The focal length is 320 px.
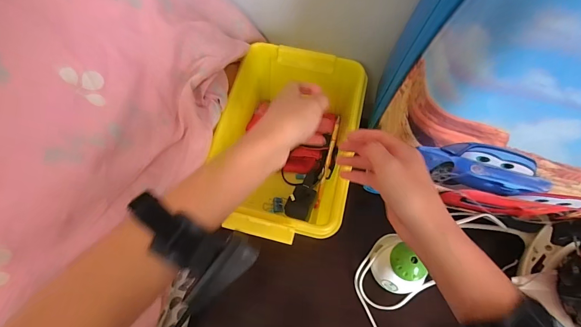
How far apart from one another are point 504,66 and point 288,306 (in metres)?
0.56

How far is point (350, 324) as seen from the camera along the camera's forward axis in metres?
0.59

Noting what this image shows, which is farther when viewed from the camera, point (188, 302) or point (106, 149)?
point (106, 149)

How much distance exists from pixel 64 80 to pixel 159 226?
0.21 meters

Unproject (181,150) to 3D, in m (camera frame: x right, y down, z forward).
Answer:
(-0.133, -0.016, 0.390)

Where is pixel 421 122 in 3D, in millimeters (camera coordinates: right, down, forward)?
(132, -41, 320)

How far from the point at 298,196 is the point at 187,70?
266mm

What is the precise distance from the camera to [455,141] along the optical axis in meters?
0.31

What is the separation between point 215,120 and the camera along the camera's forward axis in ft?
1.47

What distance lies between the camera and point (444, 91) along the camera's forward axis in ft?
0.92

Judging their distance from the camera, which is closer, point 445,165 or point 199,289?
point 199,289

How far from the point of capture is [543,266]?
479 millimetres

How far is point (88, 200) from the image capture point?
0.32 meters

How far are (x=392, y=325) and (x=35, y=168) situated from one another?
1.675ft

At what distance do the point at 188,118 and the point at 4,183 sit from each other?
0.607ft

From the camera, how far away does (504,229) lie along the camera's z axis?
1.699ft

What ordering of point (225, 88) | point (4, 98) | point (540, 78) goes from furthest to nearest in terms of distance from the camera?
point (225, 88), point (4, 98), point (540, 78)

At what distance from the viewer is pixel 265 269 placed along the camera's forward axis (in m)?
0.64

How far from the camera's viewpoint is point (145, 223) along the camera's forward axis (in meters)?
0.23

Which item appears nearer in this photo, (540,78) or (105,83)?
(540,78)

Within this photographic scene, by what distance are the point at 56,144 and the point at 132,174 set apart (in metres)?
0.07

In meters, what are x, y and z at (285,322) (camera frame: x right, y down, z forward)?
(-0.009, 0.310, 0.621)

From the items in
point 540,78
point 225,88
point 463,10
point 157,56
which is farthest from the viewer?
point 225,88
